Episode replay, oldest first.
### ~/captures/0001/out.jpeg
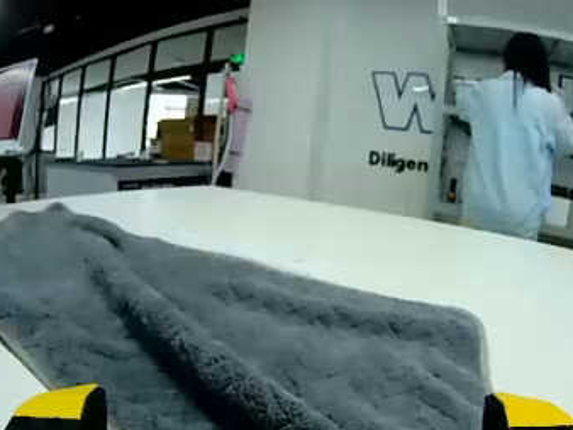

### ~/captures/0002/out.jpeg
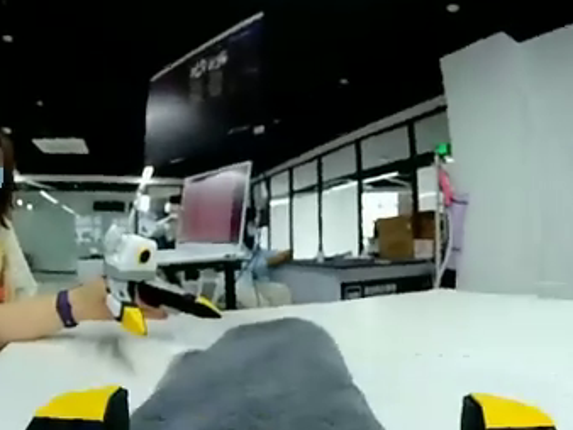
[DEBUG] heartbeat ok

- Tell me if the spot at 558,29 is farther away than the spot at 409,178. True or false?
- False
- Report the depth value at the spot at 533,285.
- 2.06 meters
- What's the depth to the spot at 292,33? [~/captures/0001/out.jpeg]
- 2.61 meters
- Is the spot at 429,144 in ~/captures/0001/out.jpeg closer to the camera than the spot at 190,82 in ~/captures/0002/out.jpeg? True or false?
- False
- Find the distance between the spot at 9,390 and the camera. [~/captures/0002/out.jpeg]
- 0.26 meters
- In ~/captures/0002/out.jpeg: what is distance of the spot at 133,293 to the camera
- 0.50 meters
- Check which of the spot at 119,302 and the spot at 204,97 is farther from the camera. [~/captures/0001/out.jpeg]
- The spot at 204,97
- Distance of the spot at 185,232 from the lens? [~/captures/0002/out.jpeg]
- 1.08 meters
